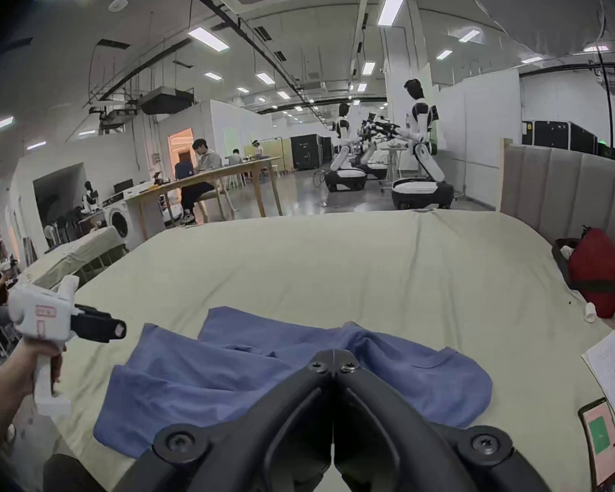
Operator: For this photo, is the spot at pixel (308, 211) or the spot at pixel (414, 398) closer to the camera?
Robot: The spot at pixel (414, 398), by the look of it.
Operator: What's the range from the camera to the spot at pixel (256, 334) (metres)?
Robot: About 0.369 m from the camera.
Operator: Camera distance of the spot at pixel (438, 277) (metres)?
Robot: Around 0.448 m.
